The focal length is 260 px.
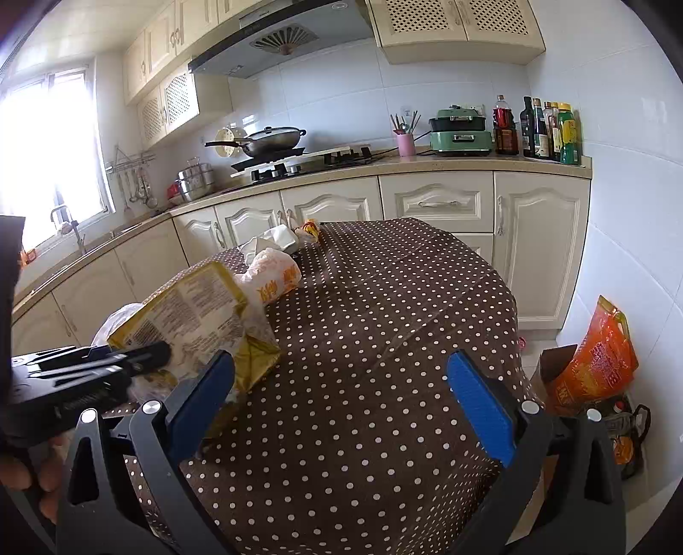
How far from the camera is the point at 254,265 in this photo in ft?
0.918

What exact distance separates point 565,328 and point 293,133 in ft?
5.241

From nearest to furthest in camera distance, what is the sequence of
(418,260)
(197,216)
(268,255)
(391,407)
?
(391,407) < (268,255) < (418,260) < (197,216)

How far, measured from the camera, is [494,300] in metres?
0.228

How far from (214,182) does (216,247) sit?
2.200ft

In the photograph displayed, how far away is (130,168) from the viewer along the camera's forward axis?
1.375m

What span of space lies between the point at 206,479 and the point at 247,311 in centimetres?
14.7

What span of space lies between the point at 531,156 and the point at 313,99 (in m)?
1.177

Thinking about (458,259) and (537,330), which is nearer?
(458,259)

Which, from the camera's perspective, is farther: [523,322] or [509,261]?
[523,322]

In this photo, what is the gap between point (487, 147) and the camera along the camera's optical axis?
2.561ft

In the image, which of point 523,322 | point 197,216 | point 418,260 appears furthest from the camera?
point 197,216

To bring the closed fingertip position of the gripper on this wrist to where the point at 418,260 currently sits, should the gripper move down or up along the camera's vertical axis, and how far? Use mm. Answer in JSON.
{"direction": "up", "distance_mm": 60}

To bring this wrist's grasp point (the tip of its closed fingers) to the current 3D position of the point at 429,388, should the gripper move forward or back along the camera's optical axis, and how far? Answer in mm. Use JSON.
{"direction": "forward", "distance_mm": 31}

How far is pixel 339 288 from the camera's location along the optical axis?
297 millimetres

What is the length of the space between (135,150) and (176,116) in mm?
510

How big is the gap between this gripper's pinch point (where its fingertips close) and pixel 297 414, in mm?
70

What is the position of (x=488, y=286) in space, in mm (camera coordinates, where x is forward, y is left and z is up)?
(248, -157, -9)

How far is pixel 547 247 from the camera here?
2.443ft

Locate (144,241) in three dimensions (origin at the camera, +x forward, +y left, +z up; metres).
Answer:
(1.130, 1.070, 0.197)

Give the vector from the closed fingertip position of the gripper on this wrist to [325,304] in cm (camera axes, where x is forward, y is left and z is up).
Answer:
(14.5, 1.8, 0.9)

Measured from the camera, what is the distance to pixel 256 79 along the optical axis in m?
1.271

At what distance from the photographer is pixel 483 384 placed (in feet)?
0.268

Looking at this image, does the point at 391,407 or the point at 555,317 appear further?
the point at 555,317

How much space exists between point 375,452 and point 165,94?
2.113 meters

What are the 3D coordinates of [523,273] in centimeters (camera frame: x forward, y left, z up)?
(83.0, -69.5, 1.6)

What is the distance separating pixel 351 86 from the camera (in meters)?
1.159
